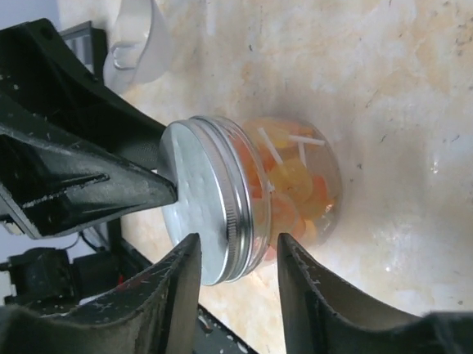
gripper aperture needed for the jar seen at x=254, y=174 in centimeters?
6.4 centimetres
distance camera the lid seen at x=199, y=164
[centimeters]
15.7 centimetres
Length of the jar seen at x=254, y=174 (longest side) in centimeters?
9.9 centimetres
Based on this photo, what's the distance between the lid seen at x=199, y=164 and the jar seen at x=254, y=174 in centimeters?
2.6 centimetres
